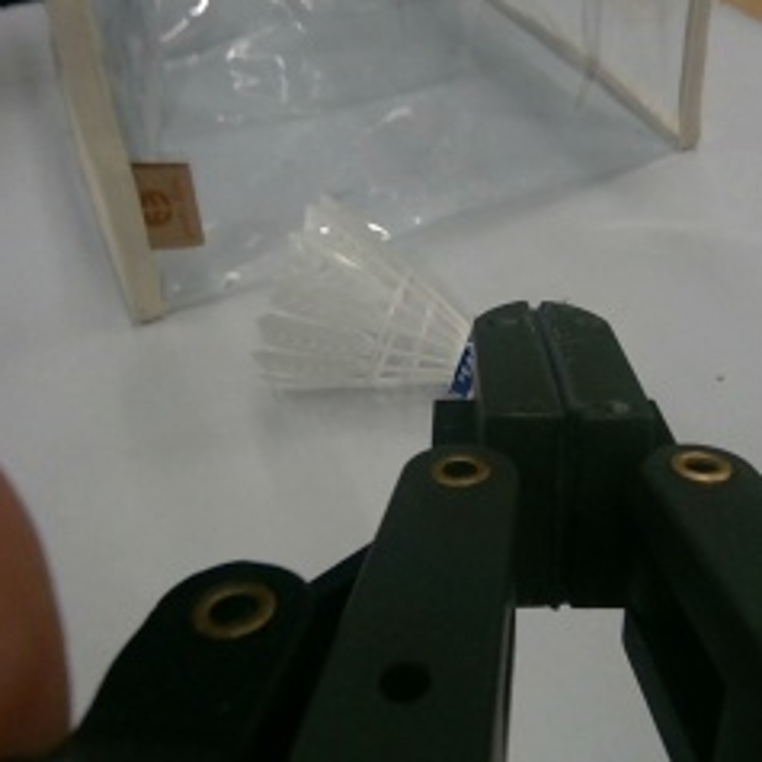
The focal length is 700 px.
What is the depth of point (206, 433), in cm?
22.2
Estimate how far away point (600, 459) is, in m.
0.081
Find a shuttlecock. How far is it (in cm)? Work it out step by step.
Position in the image: (356, 324)
Endpoints: (310, 388), (401, 261)
Span in the image = √((401 - 310)² + (388 - 261)²) = 156 px
Actual span ≈ 5.2 cm
Depth = focal length · actual span / span in the image = 700 · 5.2 / 156 = 23.3 cm
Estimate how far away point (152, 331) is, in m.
0.249
